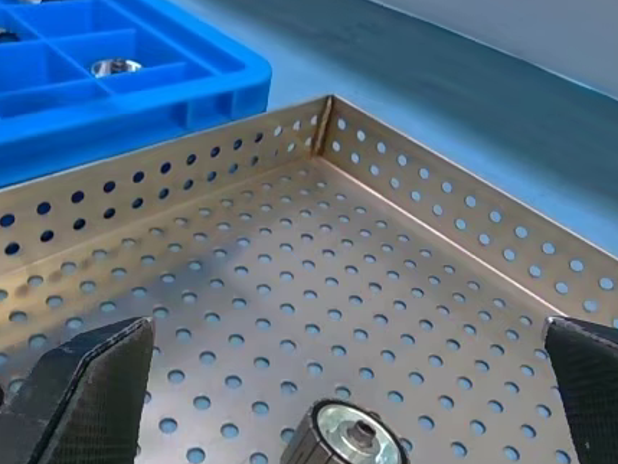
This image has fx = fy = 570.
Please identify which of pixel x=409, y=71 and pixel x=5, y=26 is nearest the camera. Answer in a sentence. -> Pixel x=5, y=26 is nearer the lens.
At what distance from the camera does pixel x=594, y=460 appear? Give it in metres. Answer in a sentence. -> I'd estimate 0.08 m.
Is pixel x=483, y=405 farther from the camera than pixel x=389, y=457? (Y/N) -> Y
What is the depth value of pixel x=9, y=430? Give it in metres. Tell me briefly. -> Around 0.06 m.
